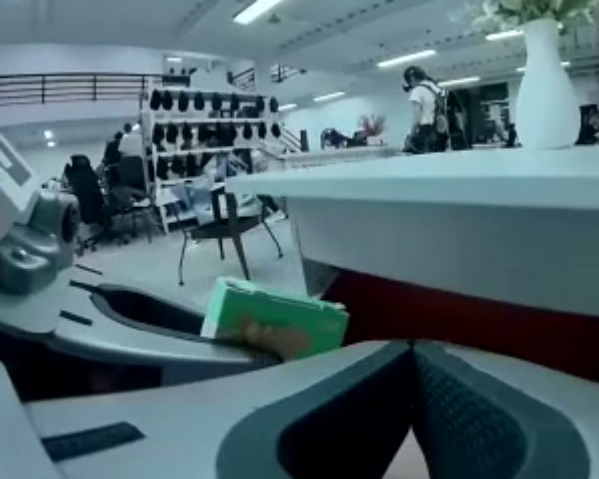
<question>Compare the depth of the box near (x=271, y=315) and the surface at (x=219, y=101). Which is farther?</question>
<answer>The surface at (x=219, y=101).</answer>
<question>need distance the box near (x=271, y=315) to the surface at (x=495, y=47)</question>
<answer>Approximately 4.60 m.</answer>
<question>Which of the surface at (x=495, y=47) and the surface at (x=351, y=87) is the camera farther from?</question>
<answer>The surface at (x=351, y=87).</answer>
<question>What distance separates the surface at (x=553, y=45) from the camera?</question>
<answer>Approximately 0.28 m.</answer>
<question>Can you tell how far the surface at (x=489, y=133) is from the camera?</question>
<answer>Approximately 3.54 m.</answer>
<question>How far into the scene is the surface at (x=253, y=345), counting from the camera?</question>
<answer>Approximately 0.16 m.</answer>
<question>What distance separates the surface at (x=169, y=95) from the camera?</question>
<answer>Approximately 3.87 m.</answer>
